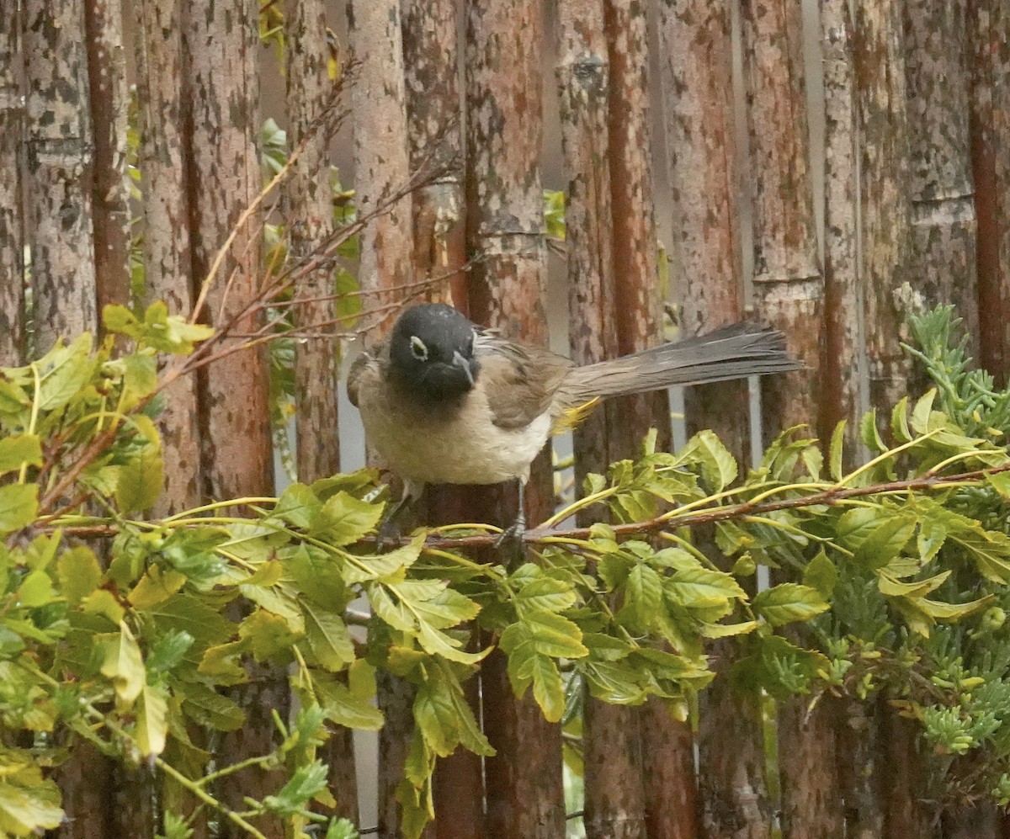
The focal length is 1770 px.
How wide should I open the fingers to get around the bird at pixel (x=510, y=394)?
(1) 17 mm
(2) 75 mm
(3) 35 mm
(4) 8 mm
(2) 75 mm
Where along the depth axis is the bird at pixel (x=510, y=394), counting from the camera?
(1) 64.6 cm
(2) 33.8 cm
(1) 64.6 cm
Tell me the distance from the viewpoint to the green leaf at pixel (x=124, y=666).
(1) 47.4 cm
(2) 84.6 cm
(1) 47.4 cm
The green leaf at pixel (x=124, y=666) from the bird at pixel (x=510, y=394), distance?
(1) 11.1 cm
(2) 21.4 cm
(2) 21.4 cm
